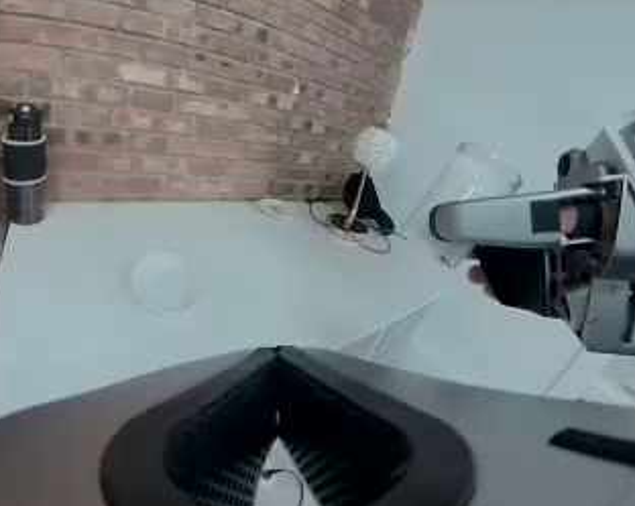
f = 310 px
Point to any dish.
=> <163, 281>
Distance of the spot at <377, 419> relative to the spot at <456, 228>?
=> The distance from the spot at <456, 228> to the spot at <377, 419> is 14.3cm.
